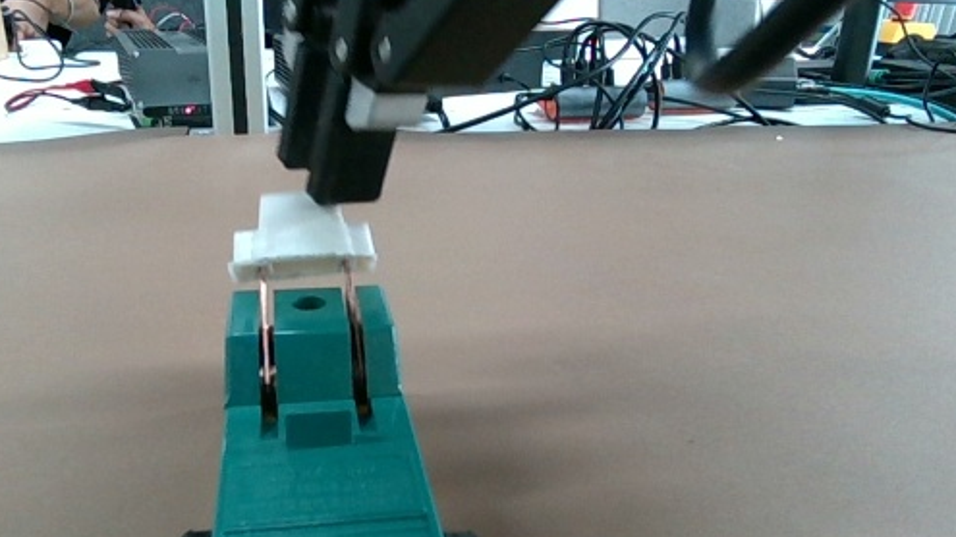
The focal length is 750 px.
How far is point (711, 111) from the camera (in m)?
0.733
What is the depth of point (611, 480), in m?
0.197
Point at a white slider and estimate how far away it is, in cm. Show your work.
Location: (304, 240)
Endpoints: (234, 239), (369, 231)
Size in the image = √((369 − 234)² + (239 − 231)²) = 135 px
Real size ≈ 3.7 cm
Depth = focal length × real size / size in the image = 750 × 3.7 / 135 = 20.6 cm
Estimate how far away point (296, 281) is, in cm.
19.6
